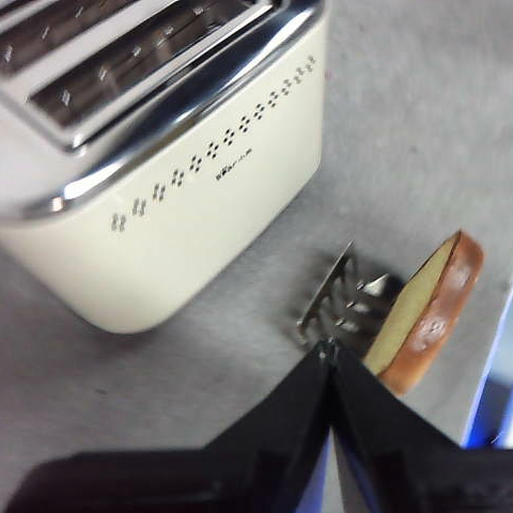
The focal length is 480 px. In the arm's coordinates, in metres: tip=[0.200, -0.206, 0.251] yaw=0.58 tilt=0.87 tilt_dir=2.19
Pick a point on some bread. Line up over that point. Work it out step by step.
Bread: at (422, 317)
Going straight down, the gripper lands at: (346, 461)
Error right in the picture: about 0.043 m
Error up in the picture: about 0.052 m
Picture right, in the arm's axes = (cos(yaw), sin(yaw)) = (cos(0.58), sin(0.58)) = (0.836, 0.548)
Picture up, in the arm's axes = (-sin(yaw), cos(yaw)) = (-0.548, 0.836)
Move = error right * picture right + error up * picture up = 0.043 * (0.836, 0.548) + 0.052 * (-0.548, 0.836) = (0.007, 0.067) m
New position = tip + move = (0.200, -0.206) + (0.007, 0.067) = (0.207, -0.139) m
Distance to move = sqrt(0.007^2 + 0.067^2) = 0.067 m
Already lined up (within 0.02 m)? 0.067 >= 0.02, so no
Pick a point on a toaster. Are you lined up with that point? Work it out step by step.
Toaster: at (152, 127)
Going straight down, the gripper lands at: (346, 461)
Error right in the picture: about -0.092 m
Error up in the picture: about 0.135 m
Picture right, in the arm's axes = (cos(yaw), sin(yaw)) = (cos(0.58), sin(0.58)) = (0.836, 0.548)
Picture up, in the arm's axes = (-sin(yaw), cos(yaw)) = (-0.548, 0.836)
Move = error right * picture right + error up * picture up = -0.092 * (0.836, 0.548) + 0.135 * (-0.548, 0.836) = (-0.151, 0.062) m
New position = tip + move = (0.200, -0.206) + (-0.151, 0.062) = (0.049, -0.144) m
Distance to move = sqrt((-0.151)^2 + 0.062^2) = 0.163 m
Lined up (within 0.02 m)? 0.163 >= 0.02, so no
